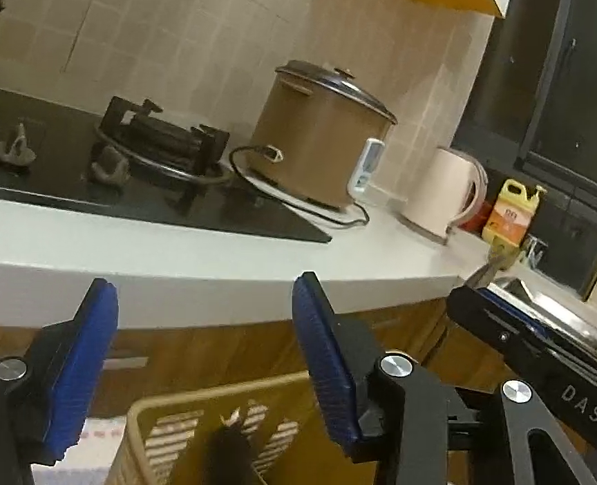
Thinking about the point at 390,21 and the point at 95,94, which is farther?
the point at 390,21

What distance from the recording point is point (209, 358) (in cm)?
39.5

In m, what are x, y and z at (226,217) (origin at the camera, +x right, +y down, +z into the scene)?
(-0.080, -0.028, 0.467)

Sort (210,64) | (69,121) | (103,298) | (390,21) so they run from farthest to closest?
(390,21), (210,64), (69,121), (103,298)

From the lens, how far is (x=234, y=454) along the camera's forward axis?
18.4 centimetres

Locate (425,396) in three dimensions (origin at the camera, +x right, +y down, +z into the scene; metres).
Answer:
(0.025, 0.029, 0.075)

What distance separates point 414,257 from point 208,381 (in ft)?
1.575

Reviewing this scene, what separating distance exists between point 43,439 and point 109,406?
11.81 inches

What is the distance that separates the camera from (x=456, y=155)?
1058mm

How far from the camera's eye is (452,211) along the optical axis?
107.4cm

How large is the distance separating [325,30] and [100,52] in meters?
0.619

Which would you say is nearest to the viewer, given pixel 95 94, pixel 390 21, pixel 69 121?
pixel 69 121

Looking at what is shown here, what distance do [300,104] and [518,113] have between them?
1022mm

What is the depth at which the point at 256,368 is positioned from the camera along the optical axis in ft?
1.556

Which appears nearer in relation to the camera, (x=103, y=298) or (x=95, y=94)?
(x=103, y=298)

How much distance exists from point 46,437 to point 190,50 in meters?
0.885

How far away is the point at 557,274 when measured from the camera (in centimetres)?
122.1

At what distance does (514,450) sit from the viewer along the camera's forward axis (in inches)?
2.43

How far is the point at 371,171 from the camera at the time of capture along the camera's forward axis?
82.9cm

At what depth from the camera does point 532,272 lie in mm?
1200

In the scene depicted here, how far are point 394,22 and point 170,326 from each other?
1257 mm

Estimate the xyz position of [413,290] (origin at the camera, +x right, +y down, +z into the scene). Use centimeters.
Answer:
(18.5, 7.9, 65.9)

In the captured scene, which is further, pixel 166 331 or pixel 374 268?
pixel 374 268
